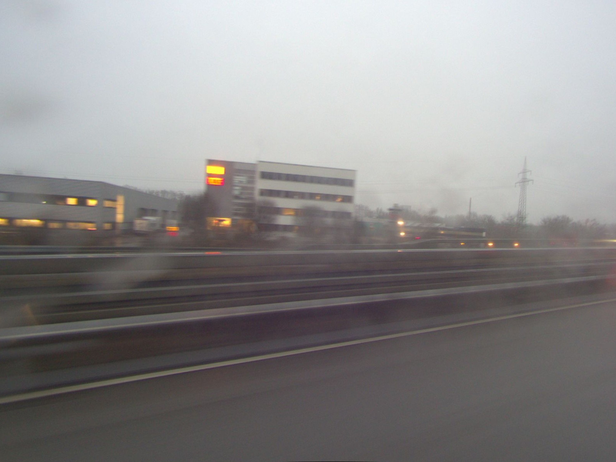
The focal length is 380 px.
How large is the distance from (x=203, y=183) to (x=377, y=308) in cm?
7604

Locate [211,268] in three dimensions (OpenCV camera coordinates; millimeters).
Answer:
(-1380, 527, 5585)

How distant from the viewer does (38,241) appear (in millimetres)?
22468

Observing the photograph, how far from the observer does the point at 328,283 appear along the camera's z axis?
6183mm

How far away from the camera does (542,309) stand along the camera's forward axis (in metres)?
7.29

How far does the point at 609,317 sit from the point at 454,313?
283 cm

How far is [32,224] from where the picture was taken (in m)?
23.1

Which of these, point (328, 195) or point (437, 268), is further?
point (328, 195)

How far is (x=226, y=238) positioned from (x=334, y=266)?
2274 centimetres

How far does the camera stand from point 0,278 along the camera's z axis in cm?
459

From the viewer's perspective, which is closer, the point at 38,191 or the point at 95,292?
the point at 95,292

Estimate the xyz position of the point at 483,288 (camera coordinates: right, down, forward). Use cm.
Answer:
(405, 129, 849)

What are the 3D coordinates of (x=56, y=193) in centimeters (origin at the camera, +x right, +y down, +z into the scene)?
(-3964, -574, 6306)

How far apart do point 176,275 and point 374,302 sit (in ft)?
11.0

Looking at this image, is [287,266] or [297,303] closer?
[287,266]

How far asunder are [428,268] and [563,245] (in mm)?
5072

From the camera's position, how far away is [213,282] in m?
5.49

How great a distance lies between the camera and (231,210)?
262 ft

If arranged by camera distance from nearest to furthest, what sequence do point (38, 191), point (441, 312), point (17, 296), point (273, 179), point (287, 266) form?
point (17, 296) < point (287, 266) < point (441, 312) < point (38, 191) < point (273, 179)

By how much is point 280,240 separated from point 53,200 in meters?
49.9

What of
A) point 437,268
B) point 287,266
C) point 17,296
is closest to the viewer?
point 17,296

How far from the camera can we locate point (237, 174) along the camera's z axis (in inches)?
3143

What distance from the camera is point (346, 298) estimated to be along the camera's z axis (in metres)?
6.74
